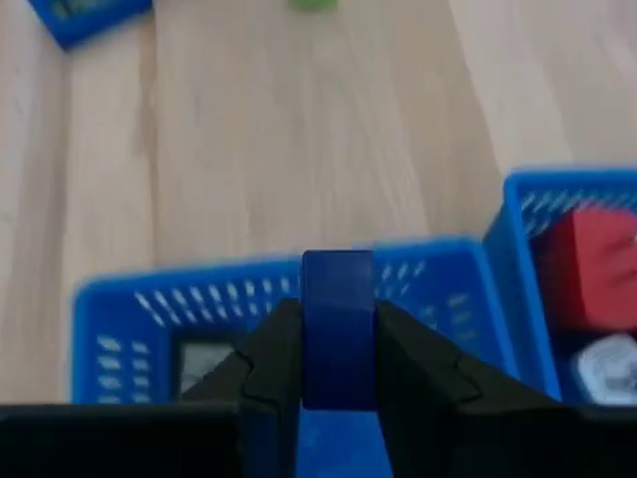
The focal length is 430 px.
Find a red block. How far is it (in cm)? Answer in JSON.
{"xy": [589, 250], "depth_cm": 16.1}
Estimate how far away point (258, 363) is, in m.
0.070
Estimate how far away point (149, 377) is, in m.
0.175
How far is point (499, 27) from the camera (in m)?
0.267
